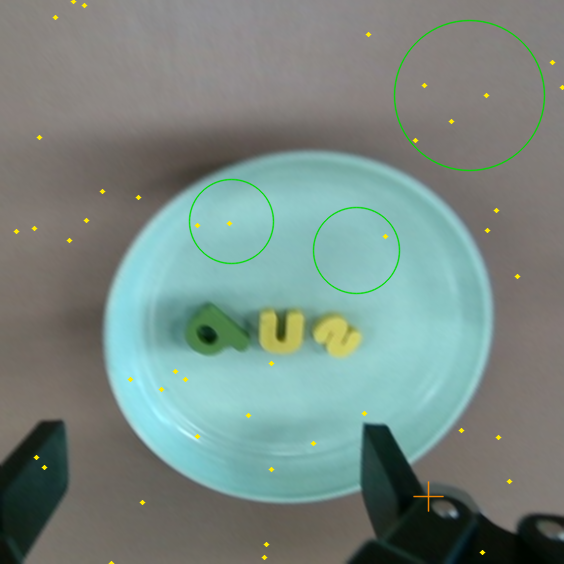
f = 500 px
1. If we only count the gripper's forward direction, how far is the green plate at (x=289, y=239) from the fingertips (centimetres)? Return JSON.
{"answer_cm": 10.4}
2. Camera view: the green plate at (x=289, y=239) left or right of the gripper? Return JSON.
{"answer": "right"}
